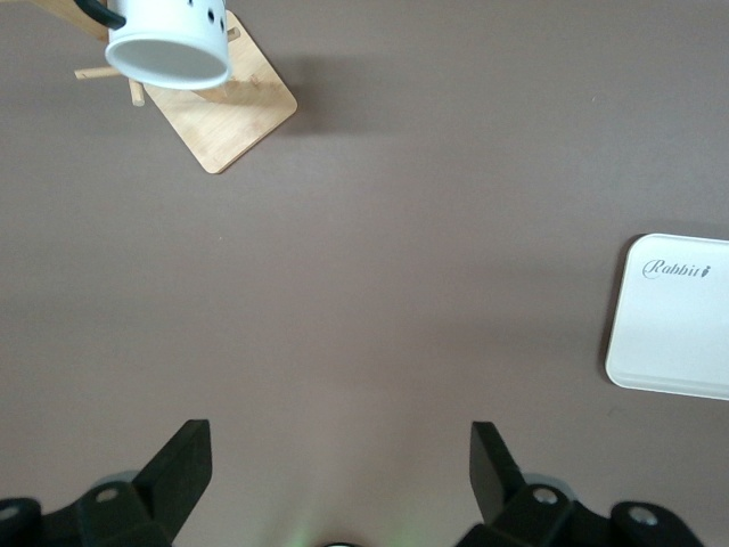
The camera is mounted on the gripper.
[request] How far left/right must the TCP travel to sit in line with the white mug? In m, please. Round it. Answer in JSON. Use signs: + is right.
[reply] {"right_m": -0.14}
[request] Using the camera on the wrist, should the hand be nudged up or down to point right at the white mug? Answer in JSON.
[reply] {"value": "up"}
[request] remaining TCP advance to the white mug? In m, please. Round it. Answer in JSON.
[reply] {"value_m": 0.19}
